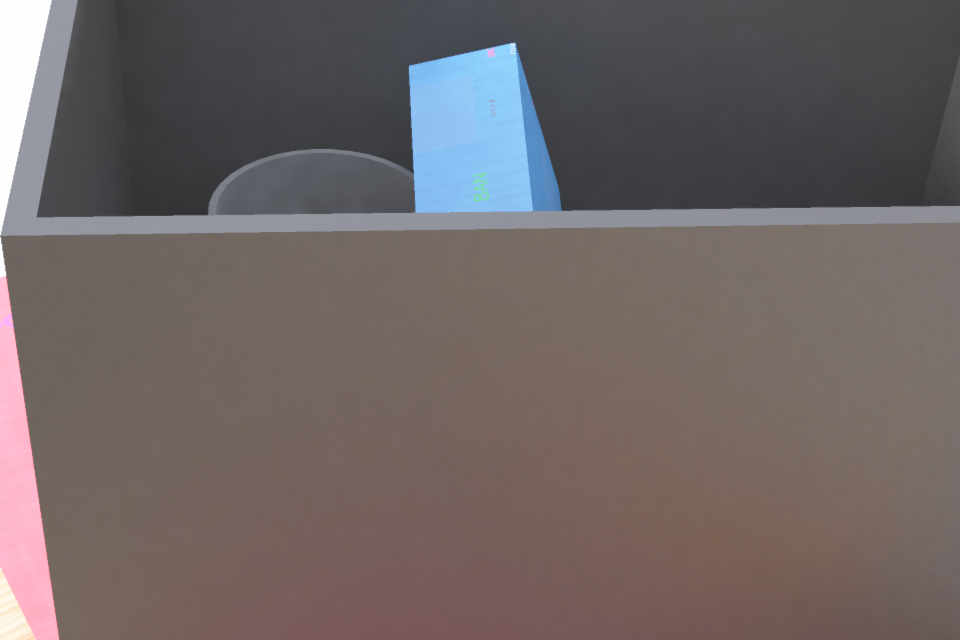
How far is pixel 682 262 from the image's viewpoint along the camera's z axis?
46.0 cm

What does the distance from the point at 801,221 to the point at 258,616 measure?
0.21 metres

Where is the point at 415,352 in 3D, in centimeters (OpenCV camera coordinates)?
(-1.8, 0.9, 47.0)

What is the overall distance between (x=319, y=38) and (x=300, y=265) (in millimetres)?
260

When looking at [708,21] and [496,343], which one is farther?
[708,21]

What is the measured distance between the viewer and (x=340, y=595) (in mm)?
527

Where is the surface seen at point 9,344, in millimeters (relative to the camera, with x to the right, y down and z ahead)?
(-213, 11, 743)

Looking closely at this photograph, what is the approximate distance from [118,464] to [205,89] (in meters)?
0.25

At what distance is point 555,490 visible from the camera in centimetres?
50.9

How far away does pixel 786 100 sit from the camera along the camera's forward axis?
0.73 m

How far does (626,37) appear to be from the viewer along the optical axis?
70.0 centimetres

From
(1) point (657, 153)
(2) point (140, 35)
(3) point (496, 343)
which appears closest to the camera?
(3) point (496, 343)

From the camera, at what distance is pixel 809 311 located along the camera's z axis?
47.6cm

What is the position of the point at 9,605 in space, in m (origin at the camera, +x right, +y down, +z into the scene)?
(-0.178, 0.108, 0.622)

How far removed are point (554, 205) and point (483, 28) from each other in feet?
0.28

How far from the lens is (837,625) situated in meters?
0.56

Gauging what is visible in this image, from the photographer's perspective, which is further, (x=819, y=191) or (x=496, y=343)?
(x=819, y=191)

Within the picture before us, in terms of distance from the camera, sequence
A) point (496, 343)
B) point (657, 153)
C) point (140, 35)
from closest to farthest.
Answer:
point (496, 343) → point (140, 35) → point (657, 153)

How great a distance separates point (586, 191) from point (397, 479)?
27.9 cm

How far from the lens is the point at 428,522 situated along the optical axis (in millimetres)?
512

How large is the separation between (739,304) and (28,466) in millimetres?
341

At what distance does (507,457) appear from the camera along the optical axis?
0.50 m
